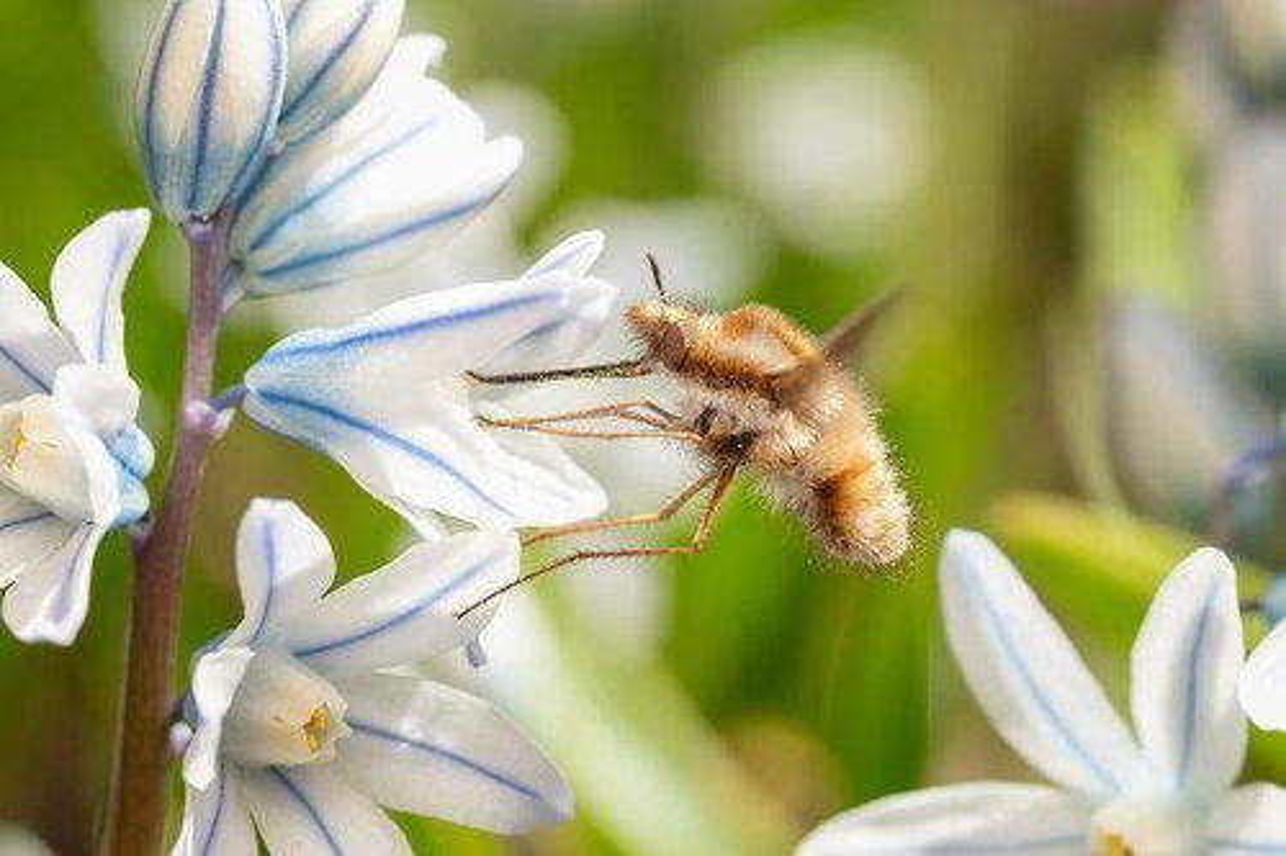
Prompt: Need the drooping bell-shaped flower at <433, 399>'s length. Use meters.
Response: 0.012 m.

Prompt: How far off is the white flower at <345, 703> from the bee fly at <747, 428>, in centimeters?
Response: 1.8 cm.

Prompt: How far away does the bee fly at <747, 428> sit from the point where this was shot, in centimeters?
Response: 13.9 cm.

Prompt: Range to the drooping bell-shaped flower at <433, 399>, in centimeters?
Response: 13.5 cm.

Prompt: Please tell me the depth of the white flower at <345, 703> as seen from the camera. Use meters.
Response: 0.134 m.

